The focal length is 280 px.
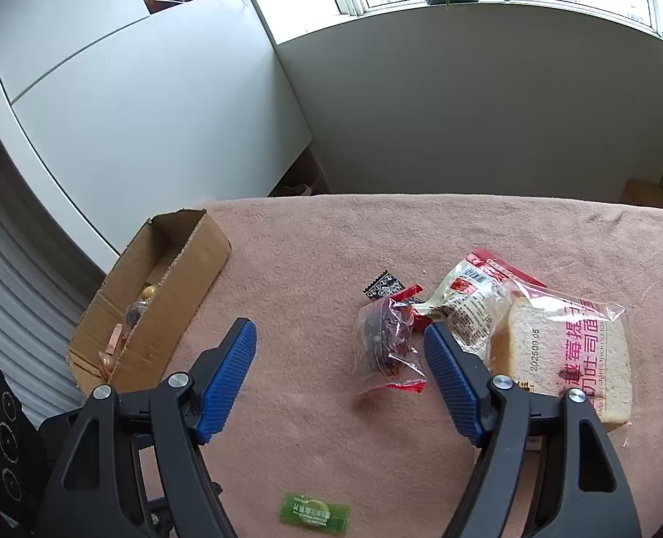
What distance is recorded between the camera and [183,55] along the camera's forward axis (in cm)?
38.2

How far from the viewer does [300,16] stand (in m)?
0.616

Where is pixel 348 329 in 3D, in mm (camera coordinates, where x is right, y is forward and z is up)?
(14, 229, -49)

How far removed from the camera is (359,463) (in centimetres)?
15.7

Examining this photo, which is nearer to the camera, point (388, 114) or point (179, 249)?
point (179, 249)

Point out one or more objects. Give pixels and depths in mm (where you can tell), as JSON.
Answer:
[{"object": "white cabinet", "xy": [129, 97], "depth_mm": 321}, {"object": "green candy", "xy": [316, 514]}, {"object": "dark snack", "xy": [385, 335], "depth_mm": 180}, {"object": "wrapped bread slice", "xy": [571, 355], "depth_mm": 104}, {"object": "small black sachet", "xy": [382, 289]}]

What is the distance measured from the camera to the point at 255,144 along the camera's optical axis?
2.013 feet

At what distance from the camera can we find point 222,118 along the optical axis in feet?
1.688

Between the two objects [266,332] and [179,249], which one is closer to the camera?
[266,332]

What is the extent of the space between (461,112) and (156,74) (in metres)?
0.671

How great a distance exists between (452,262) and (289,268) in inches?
6.35

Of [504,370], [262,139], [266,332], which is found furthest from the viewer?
[262,139]

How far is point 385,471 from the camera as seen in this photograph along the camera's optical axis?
0.486 ft

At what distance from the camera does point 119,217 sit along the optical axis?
0.362m

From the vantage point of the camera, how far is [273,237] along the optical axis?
1.105ft

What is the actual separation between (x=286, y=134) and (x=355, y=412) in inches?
27.95

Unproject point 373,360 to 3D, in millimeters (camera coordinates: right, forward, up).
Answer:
(27, 177, -60)

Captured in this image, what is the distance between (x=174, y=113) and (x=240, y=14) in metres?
0.342
